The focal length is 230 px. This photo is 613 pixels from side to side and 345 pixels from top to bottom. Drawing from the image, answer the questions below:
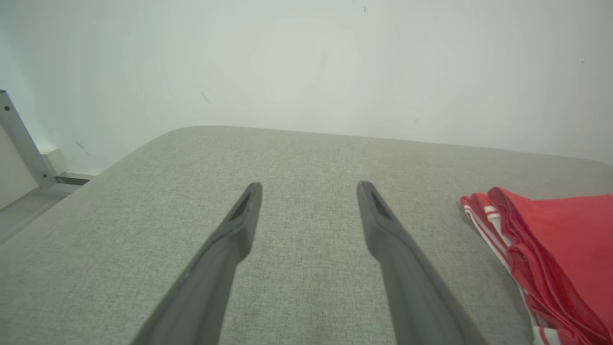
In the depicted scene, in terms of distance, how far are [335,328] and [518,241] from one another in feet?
0.64

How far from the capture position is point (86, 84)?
63.3 centimetres

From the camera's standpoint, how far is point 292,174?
32.8cm

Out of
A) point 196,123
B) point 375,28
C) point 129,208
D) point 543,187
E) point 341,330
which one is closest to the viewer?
point 341,330

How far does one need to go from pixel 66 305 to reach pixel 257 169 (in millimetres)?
235

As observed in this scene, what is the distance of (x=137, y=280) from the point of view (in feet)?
0.65

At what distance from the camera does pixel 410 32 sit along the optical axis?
53.6cm

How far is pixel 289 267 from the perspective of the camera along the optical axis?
0.21m

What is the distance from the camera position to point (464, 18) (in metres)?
0.51

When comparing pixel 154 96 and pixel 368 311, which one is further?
pixel 154 96

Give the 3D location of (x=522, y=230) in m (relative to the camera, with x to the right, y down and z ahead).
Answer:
(0.208, 0.047, 0.217)

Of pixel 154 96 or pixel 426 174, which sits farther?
pixel 154 96

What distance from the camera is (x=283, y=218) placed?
0.26m

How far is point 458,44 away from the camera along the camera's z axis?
0.54m

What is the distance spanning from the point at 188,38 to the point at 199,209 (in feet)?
1.69

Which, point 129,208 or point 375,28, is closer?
point 129,208

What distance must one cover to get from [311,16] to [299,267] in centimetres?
56.0

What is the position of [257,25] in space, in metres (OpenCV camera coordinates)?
(-0.118, -0.372, 0.545)

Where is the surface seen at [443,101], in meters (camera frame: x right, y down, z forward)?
(0.362, -0.214, 0.611)

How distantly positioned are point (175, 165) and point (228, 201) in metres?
0.14

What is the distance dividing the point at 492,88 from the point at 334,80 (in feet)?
1.34

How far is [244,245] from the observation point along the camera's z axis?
8.6cm

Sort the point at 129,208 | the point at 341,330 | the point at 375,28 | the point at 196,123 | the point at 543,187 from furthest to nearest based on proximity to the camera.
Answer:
the point at 196,123 > the point at 375,28 > the point at 543,187 > the point at 129,208 > the point at 341,330
